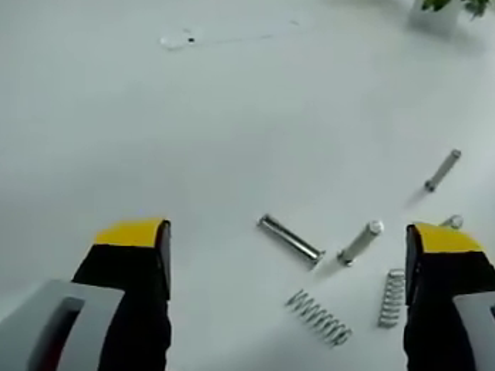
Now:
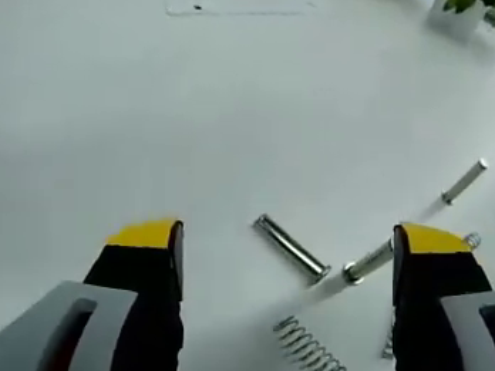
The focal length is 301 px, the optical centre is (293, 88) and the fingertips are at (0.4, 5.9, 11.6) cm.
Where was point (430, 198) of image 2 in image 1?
[413, 187]
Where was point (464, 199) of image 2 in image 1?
[447, 186]
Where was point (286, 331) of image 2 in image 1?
[298, 304]
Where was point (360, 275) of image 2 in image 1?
[352, 257]
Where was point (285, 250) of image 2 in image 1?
[286, 243]
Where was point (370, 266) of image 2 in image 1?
[358, 247]
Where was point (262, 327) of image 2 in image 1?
[274, 305]
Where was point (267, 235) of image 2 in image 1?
[269, 231]
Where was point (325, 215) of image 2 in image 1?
[320, 210]
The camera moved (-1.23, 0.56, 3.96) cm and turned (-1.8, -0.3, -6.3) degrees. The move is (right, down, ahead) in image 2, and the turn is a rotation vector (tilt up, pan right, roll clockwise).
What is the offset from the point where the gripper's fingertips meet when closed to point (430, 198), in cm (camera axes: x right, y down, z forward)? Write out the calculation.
In image 1: (413, 187)
Lens distortion: too large to triangulate
Estimated depth ≈ 25.7 cm
Right of the camera ≈ 13.2 cm
Down from the camera ≈ 10.6 cm
Offset = (right, down, depth) − fingertips = (13.2, 10.6, 25.7) − (0.4, 5.9, 11.6) = (12.8, 4.7, 14.1) cm
Between the fingers? no
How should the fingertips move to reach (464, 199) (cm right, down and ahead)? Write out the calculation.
In image 1: (447, 186)
Lens distortion: too large to triangulate
Estimated depth ≈ 26.7 cm
Right of the camera ≈ 18.1 cm
Down from the camera ≈ 11.8 cm
Offset = (right, down, depth) − fingertips = (18.1, 11.8, 26.7) − (0.4, 5.9, 11.6) = (17.7, 5.9, 15.1) cm
Between the fingers? no
